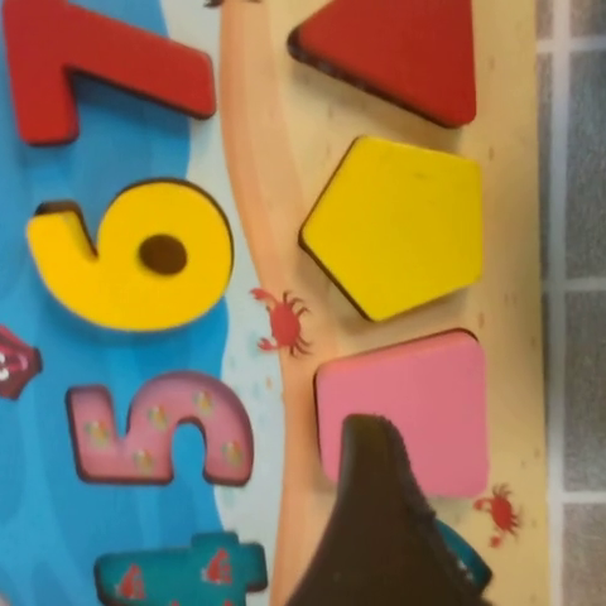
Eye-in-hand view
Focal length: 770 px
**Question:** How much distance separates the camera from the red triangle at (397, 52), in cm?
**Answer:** It's about 14.1 cm away.

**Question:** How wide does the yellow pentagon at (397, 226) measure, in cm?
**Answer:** I'd say 3.4 cm.

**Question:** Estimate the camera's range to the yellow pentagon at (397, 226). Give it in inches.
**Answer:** It's 5.8 in away.

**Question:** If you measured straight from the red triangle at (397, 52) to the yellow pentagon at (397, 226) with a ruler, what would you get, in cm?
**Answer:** Straight line: 3.2 cm.

